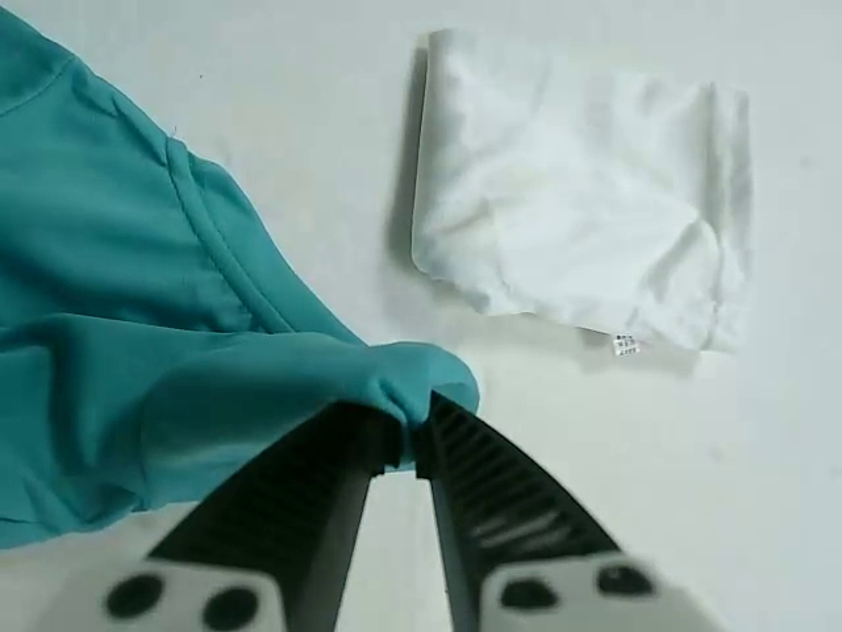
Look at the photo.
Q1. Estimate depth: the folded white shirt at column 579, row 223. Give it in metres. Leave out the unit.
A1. 0.252

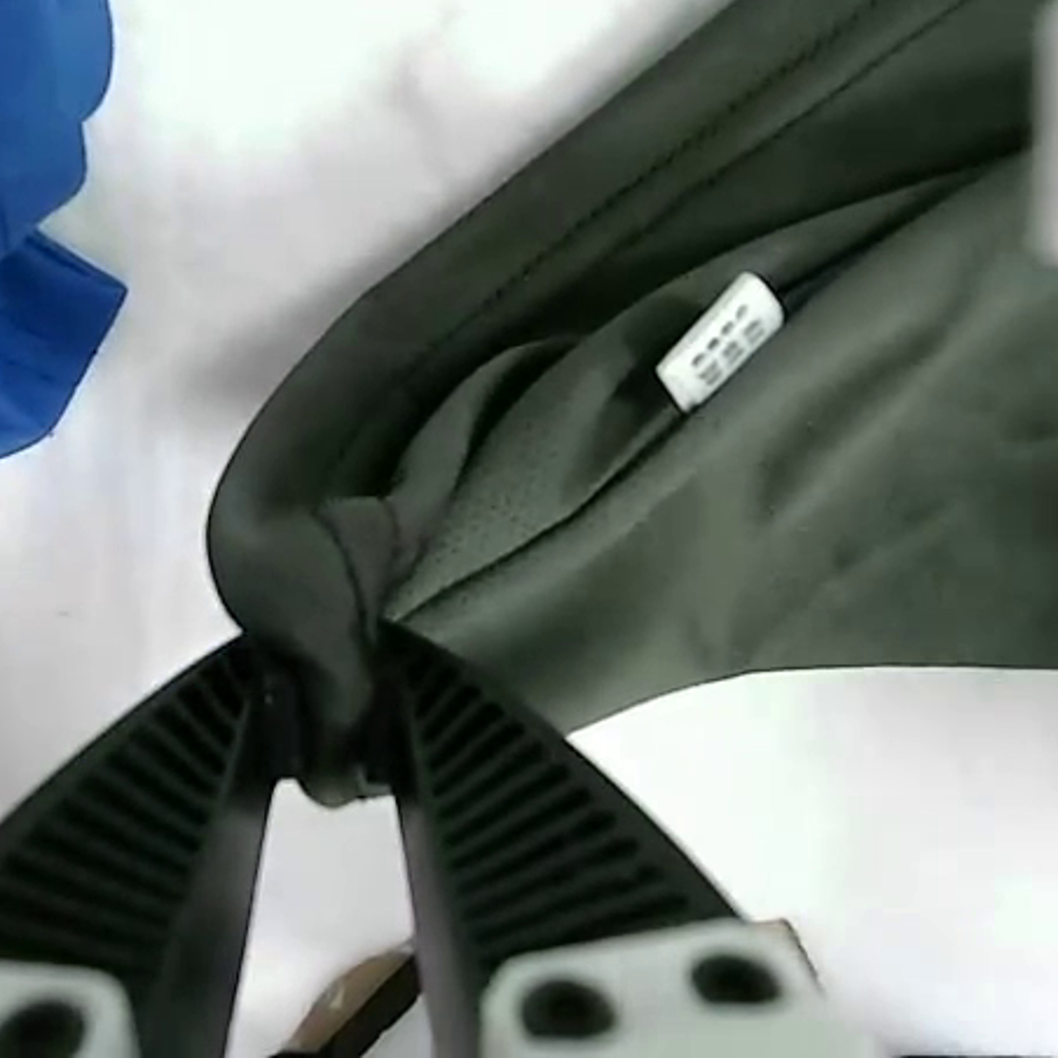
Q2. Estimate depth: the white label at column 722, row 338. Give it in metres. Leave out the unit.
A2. 0.149

